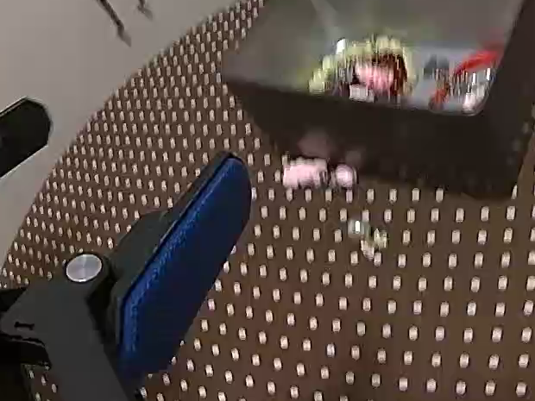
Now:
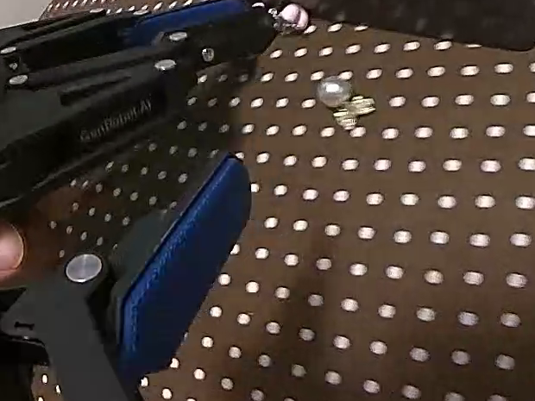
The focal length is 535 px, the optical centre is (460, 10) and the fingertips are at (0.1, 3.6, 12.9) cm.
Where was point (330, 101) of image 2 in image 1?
[354, 235]
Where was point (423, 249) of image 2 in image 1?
[435, 368]
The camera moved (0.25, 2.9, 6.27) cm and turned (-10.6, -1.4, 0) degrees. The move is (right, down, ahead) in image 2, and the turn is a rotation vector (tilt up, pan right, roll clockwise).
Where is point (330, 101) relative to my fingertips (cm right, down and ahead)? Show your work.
In image 1: (354, 235)
Lens distortion: too large to triangulate
Estimated depth: about 18.2 cm
Right of the camera: about -4.6 cm
Down from the camera: about 3.2 cm
From the fingertips = (right, down, depth) - fingertips = (-4.6, 3.2, 18.2) - (0.1, 3.6, 12.9) = (-4.7, -0.4, 5.3) cm
Is that point where the fingertips would close? no
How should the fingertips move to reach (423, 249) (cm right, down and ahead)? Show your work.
In image 1: (435, 368)
Lens distortion: too large to triangulate
Estimated depth: about 14.5 cm
Right of the camera: about -1.1 cm
Down from the camera: about 7.0 cm
From the fingertips = (right, down, depth) - fingertips = (-1.1, 7.0, 14.5) - (0.1, 3.6, 12.9) = (-1.2, 3.4, 1.6) cm
Is that point where the fingertips would close? no
